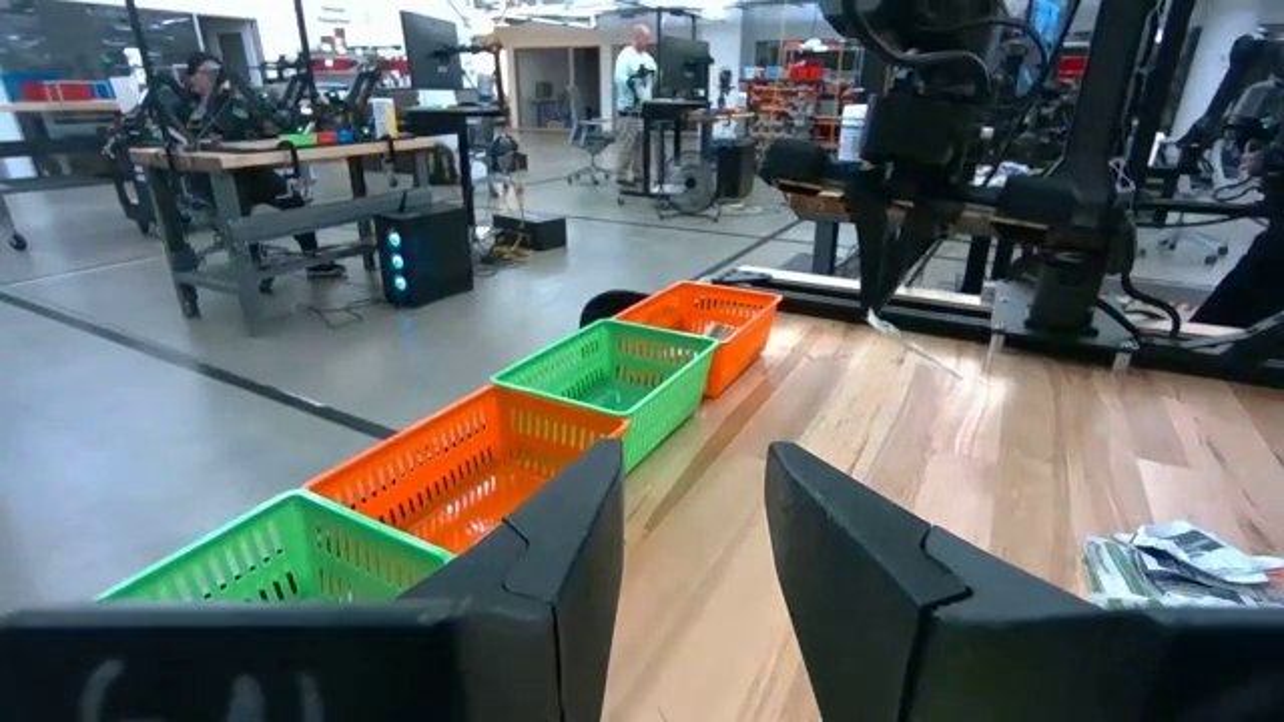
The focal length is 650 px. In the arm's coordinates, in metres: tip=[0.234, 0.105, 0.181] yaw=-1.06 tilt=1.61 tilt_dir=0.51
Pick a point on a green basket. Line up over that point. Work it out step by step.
Green basket: pixel (301, 552)
Going straight down, the gripper lands: below the image
Error right in the image: about -0.180 m
Error up in the image: about 0.179 m
Image right, in the arm's axes = (cos(yaw), sin(yaw)) = (cos(-1.06), sin(-1.06)) = (0.489, -0.872)
Image up, in the arm's axes = (-sin(yaw), cos(yaw)) = (0.872, 0.489)
Move = error right * image right + error up * image up = -0.180 * (0.489, -0.872) + 0.179 * (0.872, 0.489) = (0.068, 0.244) m
Goal = tip + move = (0.234, 0.105) + (0.068, 0.244) = (0.302, 0.349) m
Length of the move = sqrt(0.068^2 + 0.244^2) = 0.253 m
Lined up to begin with (within 0.02 m)? 0.253 >= 0.02, so no
